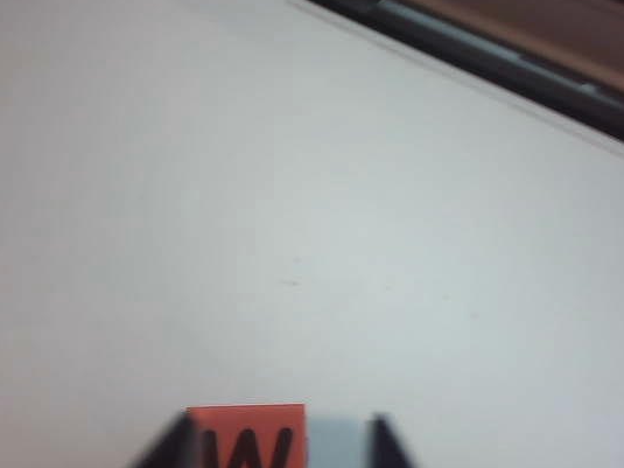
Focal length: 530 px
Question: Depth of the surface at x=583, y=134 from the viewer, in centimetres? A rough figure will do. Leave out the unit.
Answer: 43

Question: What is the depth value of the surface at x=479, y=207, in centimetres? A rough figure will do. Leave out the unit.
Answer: 40

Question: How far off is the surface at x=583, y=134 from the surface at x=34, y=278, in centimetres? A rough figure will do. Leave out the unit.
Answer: 43

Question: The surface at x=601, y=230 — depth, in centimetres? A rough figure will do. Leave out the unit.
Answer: 38

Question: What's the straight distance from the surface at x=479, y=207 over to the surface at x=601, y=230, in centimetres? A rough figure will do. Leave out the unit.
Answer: 9

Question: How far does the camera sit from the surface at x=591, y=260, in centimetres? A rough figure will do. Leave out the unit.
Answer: 37

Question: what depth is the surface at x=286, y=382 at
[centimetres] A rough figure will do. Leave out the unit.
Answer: 33

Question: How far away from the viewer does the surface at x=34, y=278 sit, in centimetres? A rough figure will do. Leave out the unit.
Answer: 37

